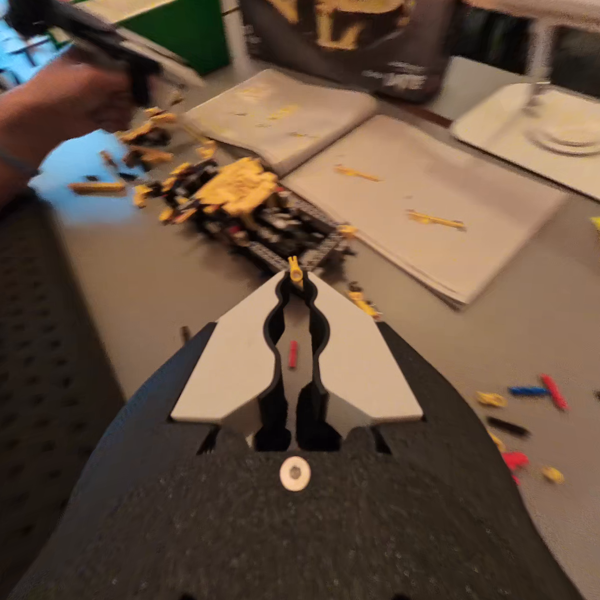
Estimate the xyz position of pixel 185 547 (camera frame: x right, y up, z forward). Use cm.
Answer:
(-1.9, -4.0, 4.1)

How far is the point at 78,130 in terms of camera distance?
329 millimetres

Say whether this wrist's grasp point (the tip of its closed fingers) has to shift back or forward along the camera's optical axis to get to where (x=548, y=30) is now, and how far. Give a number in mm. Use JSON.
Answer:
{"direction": "forward", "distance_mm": 102}

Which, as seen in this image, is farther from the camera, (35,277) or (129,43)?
(129,43)

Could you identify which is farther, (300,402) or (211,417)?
(300,402)

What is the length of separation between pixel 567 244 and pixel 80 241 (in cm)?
54.5

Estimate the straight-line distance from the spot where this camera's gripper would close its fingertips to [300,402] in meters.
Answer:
0.113

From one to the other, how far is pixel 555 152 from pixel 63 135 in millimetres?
606

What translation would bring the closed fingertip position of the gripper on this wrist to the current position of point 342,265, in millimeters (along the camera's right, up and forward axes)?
(45, 21, 112)

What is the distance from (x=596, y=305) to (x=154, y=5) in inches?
34.41

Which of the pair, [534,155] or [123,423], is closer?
[123,423]

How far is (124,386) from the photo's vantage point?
229 mm

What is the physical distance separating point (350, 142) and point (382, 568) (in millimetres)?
405

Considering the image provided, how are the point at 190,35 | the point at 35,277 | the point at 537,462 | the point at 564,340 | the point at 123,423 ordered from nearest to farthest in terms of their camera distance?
the point at 123,423 < the point at 537,462 < the point at 564,340 < the point at 35,277 < the point at 190,35

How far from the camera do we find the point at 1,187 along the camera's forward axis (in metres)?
0.306

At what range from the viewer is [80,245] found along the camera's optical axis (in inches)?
12.50

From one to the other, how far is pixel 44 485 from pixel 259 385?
0.754 feet

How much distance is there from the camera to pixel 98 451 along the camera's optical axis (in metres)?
0.058

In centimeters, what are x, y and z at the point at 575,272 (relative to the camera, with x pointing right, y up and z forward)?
(25.4, 2.5, 23.2)

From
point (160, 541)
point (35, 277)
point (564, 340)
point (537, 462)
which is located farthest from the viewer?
point (35, 277)

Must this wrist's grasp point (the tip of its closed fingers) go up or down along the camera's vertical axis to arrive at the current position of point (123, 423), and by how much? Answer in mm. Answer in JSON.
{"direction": "down", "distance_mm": 46}

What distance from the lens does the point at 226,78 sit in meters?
0.482

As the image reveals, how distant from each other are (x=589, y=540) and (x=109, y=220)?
1.735 feet

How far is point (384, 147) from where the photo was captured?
1.099 feet

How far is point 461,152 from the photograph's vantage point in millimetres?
319

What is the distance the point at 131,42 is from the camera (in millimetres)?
315

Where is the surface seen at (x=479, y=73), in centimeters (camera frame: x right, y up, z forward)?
(28.5, 36.0, 39.9)
